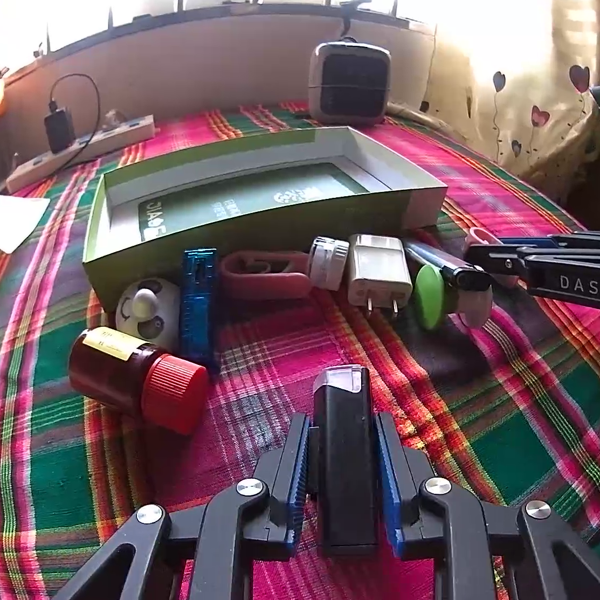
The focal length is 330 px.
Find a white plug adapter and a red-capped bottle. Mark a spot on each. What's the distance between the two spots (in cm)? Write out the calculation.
White plug adapter: pixel (380, 281), depth ≈ 16.5 cm
Red-capped bottle: pixel (122, 371), depth ≈ 10.3 cm
Gap across the image ≈ 10.8 cm
Depth gap = 16.5 − 10.3 = 6.2 cm
Distance = √(gap across the image² + depth gap²) = √(10.8² + 6.2²) = 12.5 cm
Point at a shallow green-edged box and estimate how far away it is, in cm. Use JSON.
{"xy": [278, 191], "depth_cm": 25.1}
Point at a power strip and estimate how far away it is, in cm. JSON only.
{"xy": [137, 130], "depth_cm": 34.3}
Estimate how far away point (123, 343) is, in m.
0.109
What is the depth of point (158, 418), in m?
0.107
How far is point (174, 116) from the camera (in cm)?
45.4
